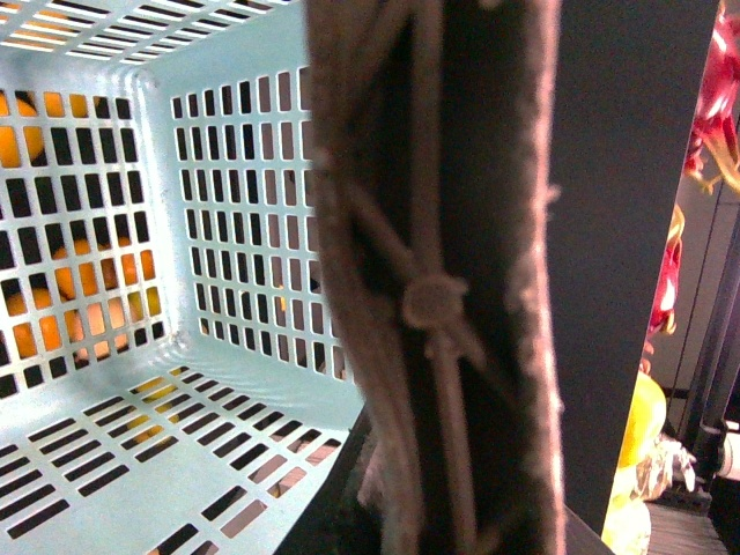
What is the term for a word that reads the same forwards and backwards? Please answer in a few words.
A palindrome
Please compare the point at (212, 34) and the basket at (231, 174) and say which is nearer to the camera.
The point at (212, 34).
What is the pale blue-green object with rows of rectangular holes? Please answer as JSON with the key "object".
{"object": "plastic basket"}
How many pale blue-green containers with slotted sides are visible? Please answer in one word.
One
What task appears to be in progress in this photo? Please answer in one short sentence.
The gripper appears to be handling or approaching a plastic basket near some fruit.
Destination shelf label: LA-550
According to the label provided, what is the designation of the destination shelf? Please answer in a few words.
Shelf LA-550
